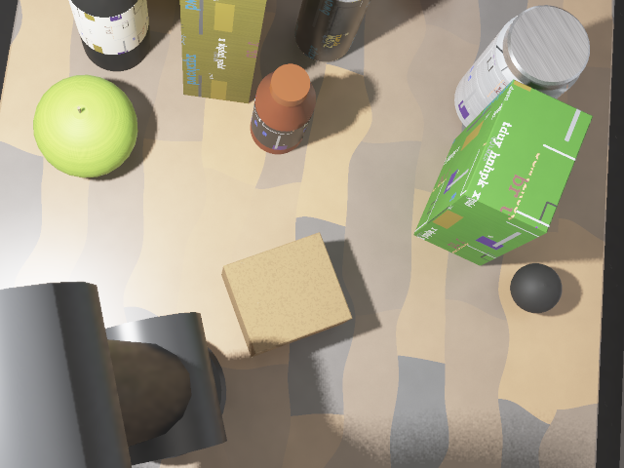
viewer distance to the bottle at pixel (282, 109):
71.6 cm
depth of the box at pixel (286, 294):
73.4 cm
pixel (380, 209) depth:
81.3 cm
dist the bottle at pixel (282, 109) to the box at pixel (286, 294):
14.6 cm
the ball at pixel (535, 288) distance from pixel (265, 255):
22.8 cm
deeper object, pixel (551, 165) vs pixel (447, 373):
Pixel (447, 373)
